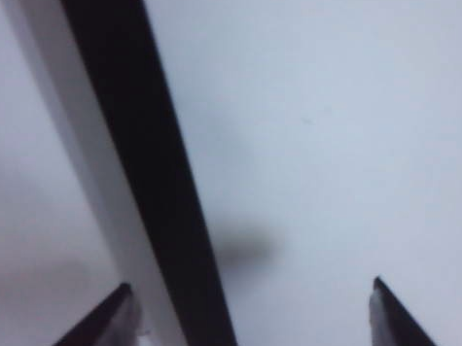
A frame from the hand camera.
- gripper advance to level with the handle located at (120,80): 0.03 m
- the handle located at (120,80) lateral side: left
